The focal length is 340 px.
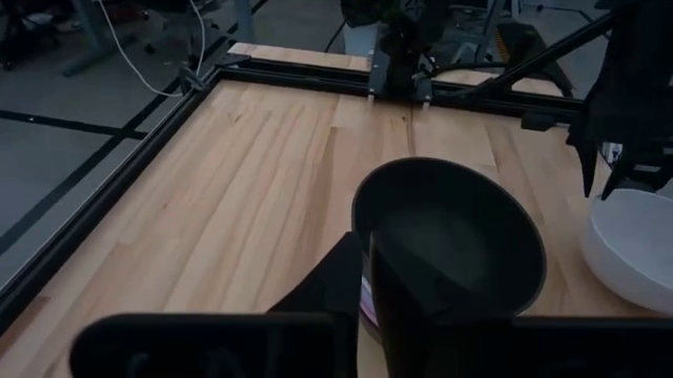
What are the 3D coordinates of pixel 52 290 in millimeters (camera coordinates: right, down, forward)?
(-300, 103, 352)

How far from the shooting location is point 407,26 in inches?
22.68

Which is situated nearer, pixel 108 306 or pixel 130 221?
pixel 108 306

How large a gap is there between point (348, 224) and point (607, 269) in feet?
0.980

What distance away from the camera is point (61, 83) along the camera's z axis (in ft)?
7.354

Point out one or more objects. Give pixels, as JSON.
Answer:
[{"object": "top black bowl", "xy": [452, 231]}]

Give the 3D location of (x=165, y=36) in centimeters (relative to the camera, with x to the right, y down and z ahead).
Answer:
(-145.5, -131.3, 283.4)

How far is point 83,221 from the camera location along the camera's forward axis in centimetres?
39.8

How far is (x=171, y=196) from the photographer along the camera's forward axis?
0.458m

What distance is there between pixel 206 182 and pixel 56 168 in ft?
5.593

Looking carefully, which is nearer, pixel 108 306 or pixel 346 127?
pixel 108 306

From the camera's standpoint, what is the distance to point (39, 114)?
1982mm

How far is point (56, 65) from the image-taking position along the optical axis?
2.389m

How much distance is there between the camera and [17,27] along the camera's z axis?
7.783ft

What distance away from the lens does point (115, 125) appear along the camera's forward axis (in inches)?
77.28

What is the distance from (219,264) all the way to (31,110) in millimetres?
2403

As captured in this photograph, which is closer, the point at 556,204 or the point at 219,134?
the point at 556,204

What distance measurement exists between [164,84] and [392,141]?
7.426 ft
